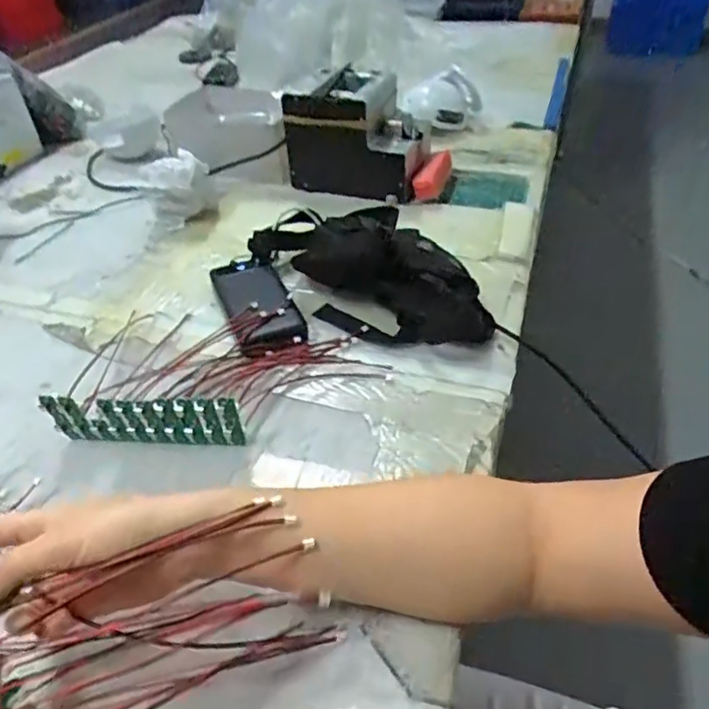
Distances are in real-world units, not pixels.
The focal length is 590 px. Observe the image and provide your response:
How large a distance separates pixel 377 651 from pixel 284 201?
2.161 feet

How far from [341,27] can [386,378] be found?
93.6 centimetres

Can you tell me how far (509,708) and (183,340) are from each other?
51.7 centimetres

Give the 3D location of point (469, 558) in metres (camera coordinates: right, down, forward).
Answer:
(0.073, 0.130, 0.376)

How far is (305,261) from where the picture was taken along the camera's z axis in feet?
2.281

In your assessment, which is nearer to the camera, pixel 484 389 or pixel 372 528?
pixel 372 528

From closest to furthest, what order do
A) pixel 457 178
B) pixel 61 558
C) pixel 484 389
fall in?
pixel 61 558 → pixel 484 389 → pixel 457 178

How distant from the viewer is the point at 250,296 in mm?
666

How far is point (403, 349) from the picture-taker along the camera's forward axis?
2.025ft

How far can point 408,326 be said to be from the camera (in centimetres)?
63.1

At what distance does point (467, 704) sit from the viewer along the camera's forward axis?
0.624m

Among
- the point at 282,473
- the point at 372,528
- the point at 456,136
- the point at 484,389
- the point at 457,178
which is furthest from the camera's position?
the point at 456,136

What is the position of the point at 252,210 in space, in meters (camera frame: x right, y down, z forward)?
(-0.146, -0.207, 0.848)

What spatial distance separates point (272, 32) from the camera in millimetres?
1092

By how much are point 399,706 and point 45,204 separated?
811 millimetres

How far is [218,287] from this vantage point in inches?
27.17

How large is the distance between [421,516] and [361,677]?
10.5 cm

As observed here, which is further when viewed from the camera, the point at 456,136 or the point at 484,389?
the point at 456,136

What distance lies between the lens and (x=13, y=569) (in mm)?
319

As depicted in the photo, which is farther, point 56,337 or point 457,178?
point 457,178

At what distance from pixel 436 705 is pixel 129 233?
674mm

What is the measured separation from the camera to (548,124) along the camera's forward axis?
1069 millimetres

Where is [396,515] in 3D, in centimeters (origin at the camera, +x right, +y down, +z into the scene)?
(2.7, 10.4, 38.3)
